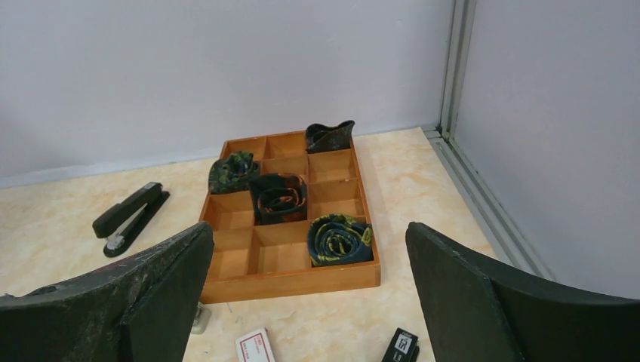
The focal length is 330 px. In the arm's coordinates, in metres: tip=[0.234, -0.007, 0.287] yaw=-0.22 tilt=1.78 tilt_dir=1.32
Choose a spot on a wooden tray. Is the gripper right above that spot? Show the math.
Wooden tray: pixel (281, 277)
Where the gripper would land: below the image
Offset right in the image ≈ -0.073 m
Offset up in the image ≈ 0.149 m
Image right, in the arm's axes = (cos(yaw), sin(yaw)) = (cos(-0.22), sin(-0.22)) = (0.976, -0.218)
Image up, in the arm's axes = (-sin(yaw), cos(yaw)) = (0.218, 0.976)
Move = offset right * image right + offset up * image up = -0.073 * (0.976, -0.218) + 0.149 * (0.218, 0.976) = (-0.039, 0.161) m
Goal = tip + move = (0.234, -0.007) + (-0.039, 0.161) = (0.195, 0.154) m
Distance to move = sqrt((-0.039)^2 + 0.161^2) = 0.166 m
Lined up (within 0.02 m)? 0.166 >= 0.02, so no
